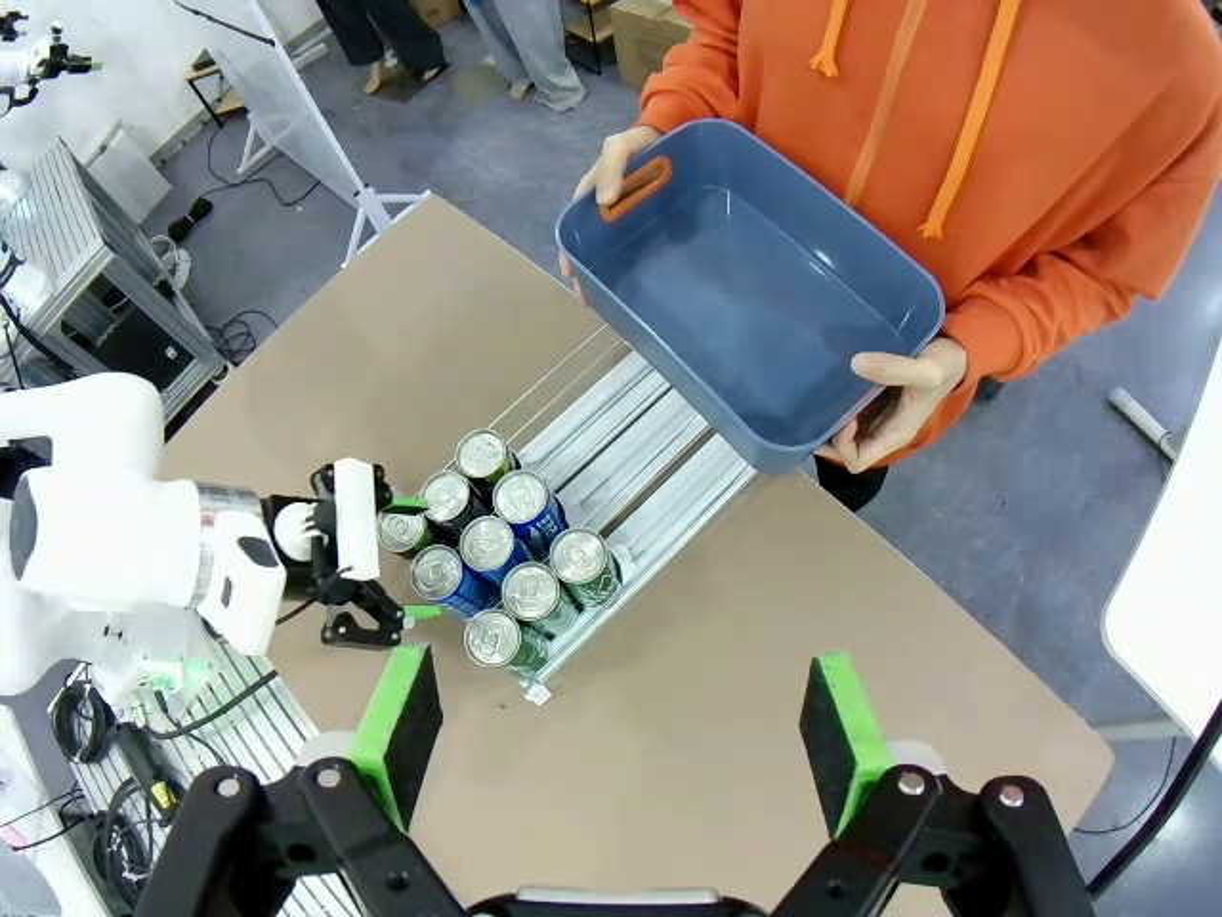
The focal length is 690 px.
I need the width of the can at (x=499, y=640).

It's about 4.5 cm across.

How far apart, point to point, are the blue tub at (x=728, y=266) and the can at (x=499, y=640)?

approx 39.6 cm

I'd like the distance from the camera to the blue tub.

I'd estimate 61.1 cm.

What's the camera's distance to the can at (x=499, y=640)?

Somewhere near 57.8 cm.

